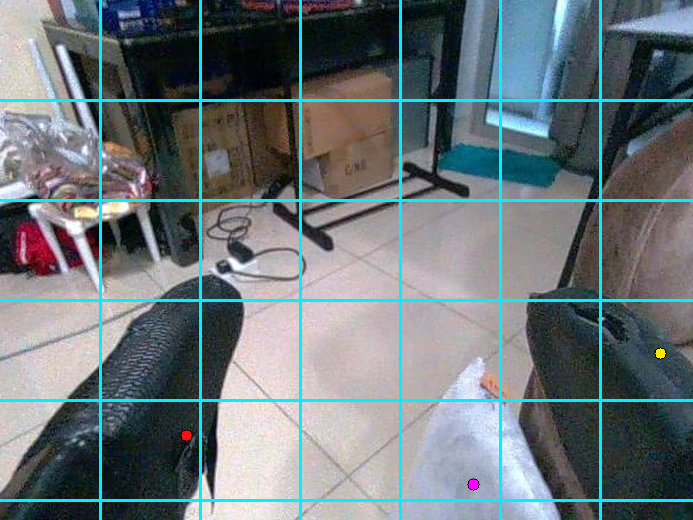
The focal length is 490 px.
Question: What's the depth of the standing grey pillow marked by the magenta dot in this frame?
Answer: 0.570 meters

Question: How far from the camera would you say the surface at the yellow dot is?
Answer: 0.071 meters

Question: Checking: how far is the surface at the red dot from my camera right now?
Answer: 0.069 meters

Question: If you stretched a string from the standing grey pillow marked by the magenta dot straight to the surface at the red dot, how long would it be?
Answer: 0.583 meters

